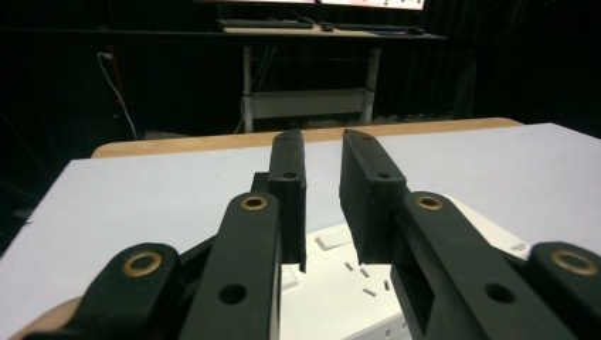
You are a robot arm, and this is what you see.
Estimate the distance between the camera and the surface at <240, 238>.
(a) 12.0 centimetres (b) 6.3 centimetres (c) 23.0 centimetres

b

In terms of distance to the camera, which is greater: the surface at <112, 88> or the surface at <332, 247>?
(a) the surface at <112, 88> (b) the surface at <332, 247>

a

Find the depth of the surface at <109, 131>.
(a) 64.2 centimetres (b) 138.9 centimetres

b

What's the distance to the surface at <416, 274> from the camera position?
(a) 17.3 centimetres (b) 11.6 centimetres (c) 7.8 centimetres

c

